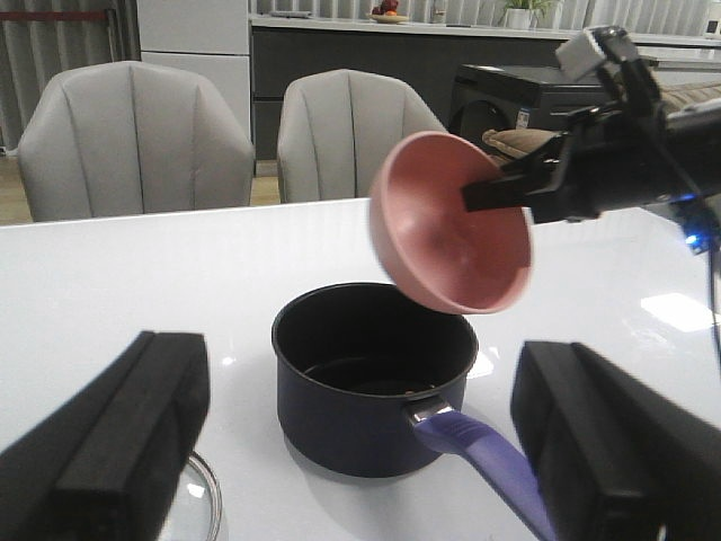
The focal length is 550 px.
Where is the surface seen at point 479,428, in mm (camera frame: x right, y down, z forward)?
(74, 115, 348)

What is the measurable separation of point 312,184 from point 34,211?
608 mm

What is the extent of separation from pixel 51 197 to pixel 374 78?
83.4cm

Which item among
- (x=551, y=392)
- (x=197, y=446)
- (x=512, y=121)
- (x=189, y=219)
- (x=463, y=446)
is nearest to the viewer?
(x=551, y=392)

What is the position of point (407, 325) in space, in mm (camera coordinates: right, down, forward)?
(43, 75, 519)

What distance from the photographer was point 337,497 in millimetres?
410

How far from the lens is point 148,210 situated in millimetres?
1341

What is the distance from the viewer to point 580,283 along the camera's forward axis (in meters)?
0.760

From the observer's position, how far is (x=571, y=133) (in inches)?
14.02

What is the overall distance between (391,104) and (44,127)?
81.1cm

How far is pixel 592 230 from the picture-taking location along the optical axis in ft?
3.095

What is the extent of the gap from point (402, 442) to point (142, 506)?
0.351 m

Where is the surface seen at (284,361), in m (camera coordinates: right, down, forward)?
(-0.058, 0.087, 0.415)

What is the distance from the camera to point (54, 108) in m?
1.173

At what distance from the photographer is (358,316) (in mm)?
529

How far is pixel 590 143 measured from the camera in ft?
1.140

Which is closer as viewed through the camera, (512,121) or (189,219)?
(189,219)

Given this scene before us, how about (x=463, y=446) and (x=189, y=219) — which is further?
(x=189, y=219)

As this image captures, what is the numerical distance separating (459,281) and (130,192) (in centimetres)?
110.1

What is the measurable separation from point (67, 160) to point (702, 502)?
1.321 m

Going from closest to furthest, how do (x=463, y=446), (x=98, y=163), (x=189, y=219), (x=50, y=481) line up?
(x=50, y=481)
(x=463, y=446)
(x=189, y=219)
(x=98, y=163)

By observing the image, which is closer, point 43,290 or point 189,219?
point 43,290

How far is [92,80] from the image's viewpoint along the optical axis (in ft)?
4.057
